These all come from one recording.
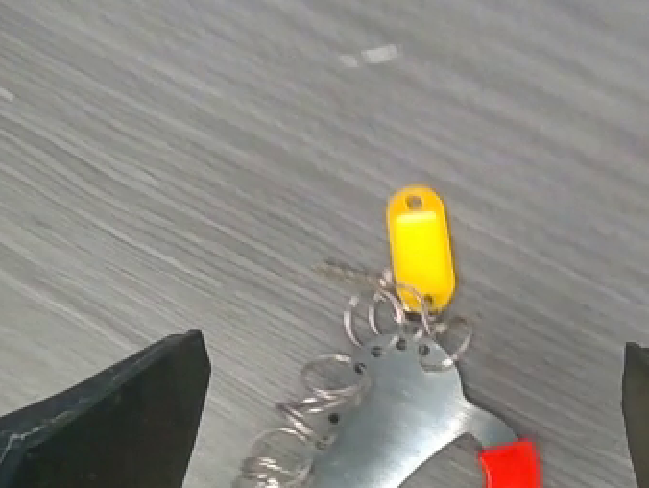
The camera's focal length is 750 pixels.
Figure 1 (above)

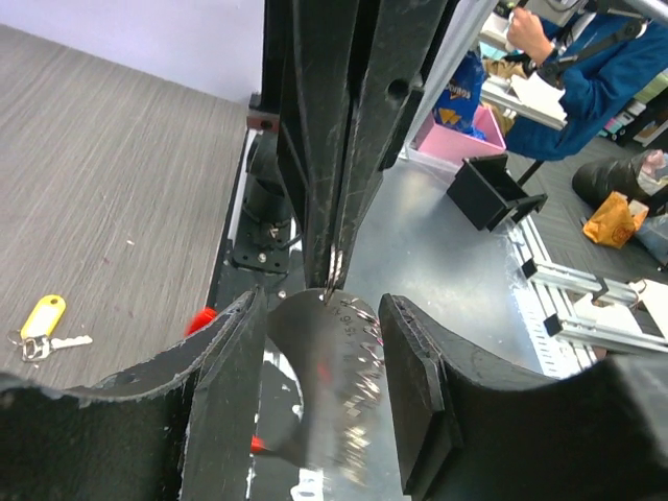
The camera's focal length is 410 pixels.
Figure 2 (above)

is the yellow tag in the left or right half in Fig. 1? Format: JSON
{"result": "right"}
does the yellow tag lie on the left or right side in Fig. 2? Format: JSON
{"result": "left"}
